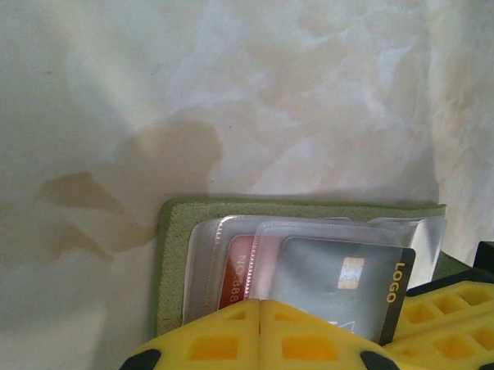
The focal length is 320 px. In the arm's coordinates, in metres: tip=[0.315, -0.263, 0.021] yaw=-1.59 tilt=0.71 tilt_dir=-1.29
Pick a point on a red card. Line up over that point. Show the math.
Red card: pixel (233, 271)
Going straight down, the gripper lands at: (241, 303)
Offset right in the picture ≈ -0.008 m
Offset up in the picture ≈ 0.017 m
Picture right, in the arm's axes = (cos(yaw), sin(yaw)) = (cos(-1.59), sin(-1.59)) = (-0.019, -1.000)
Picture up, in the arm's axes = (-sin(yaw), cos(yaw)) = (1.000, -0.019)
Move = offset right * picture right + offset up * picture up = -0.008 * (-0.019, -1.000) + 0.017 * (1.000, -0.019) = (0.017, 0.008) m
New position = tip + move = (0.315, -0.263) + (0.017, 0.008) = (0.332, -0.255) m
Length of the move = sqrt(0.017^2 + 0.008^2) = 0.019 m
Lined up already (within 0.02 m)? 0.019 < 0.02, so yes
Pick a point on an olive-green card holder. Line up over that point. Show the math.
Olive-green card holder: pixel (174, 245)
Going straight down, the gripper lands at: (241, 303)
Offset right in the picture ≈ -0.021 m
Offset up in the picture ≈ 0.026 m
Picture right, in the arm's axes = (cos(yaw), sin(yaw)) = (cos(-1.59), sin(-1.59)) = (-0.019, -1.000)
Picture up, in the arm's axes = (-sin(yaw), cos(yaw)) = (1.000, -0.019)
Move = offset right * picture right + offset up * picture up = -0.021 * (-0.019, -1.000) + 0.026 * (1.000, -0.019) = (0.026, 0.021) m
New position = tip + move = (0.315, -0.263) + (0.026, 0.021) = (0.341, -0.242) m
Length of the move = sqrt(0.026^2 + 0.021^2) = 0.033 m
Lined up already (within 0.02 m)? 0.033 >= 0.02, so no
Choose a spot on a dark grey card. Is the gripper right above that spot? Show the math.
Dark grey card: pixel (344, 277)
Going straight down, the gripper lands at: (241, 303)
Offset right in the picture ≈ 0.029 m
Offset up in the picture ≈ 0.007 m
Picture right, in the arm's axes = (cos(yaw), sin(yaw)) = (cos(-1.59), sin(-1.59)) = (-0.019, -1.000)
Picture up, in the arm's axes = (-sin(yaw), cos(yaw)) = (1.000, -0.019)
Move = offset right * picture right + offset up * picture up = 0.029 * (-0.019, -1.000) + 0.007 * (1.000, -0.019) = (0.006, -0.029) m
New position = tip + move = (0.315, -0.263) + (0.006, -0.029) = (0.321, -0.292) m
Length of the move = sqrt(0.006^2 + (-0.029)^2) = 0.030 m
Lined up (within 0.02 m)? 0.030 >= 0.02, so no
